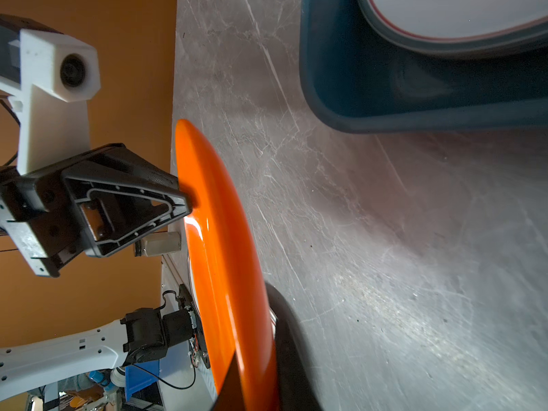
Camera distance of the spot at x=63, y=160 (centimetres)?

16.6 cm

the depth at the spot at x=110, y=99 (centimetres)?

55.3 cm

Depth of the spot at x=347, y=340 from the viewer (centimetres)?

22.3 cm

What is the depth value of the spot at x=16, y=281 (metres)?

0.576 m

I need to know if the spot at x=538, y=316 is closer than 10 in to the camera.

yes

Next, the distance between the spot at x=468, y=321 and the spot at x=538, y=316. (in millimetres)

32 mm

